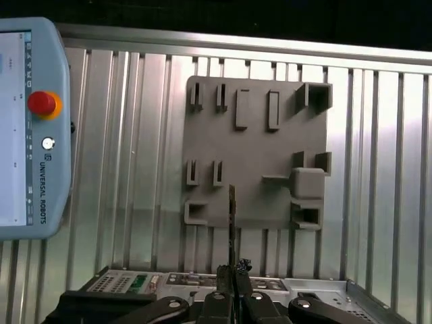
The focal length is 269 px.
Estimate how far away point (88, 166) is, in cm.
38.6
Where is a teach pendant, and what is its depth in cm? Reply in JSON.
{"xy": [27, 129], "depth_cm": 34.9}
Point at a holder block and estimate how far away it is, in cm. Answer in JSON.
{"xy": [256, 149], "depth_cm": 38.8}
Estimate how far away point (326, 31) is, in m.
1.239
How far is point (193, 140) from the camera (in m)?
0.387
